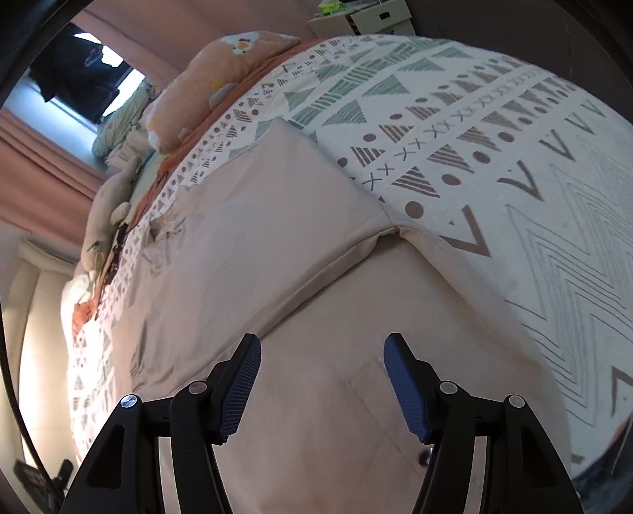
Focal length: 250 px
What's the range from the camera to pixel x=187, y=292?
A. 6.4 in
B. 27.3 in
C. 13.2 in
C.
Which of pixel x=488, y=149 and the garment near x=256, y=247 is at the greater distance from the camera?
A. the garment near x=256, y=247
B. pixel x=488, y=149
A.
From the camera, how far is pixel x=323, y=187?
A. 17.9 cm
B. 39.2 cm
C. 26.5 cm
C.
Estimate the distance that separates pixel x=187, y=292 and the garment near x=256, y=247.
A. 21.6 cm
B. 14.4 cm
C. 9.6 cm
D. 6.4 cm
B.
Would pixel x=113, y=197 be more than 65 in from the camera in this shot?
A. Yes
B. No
B.
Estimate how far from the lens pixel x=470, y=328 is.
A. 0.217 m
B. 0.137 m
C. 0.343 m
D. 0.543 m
B.
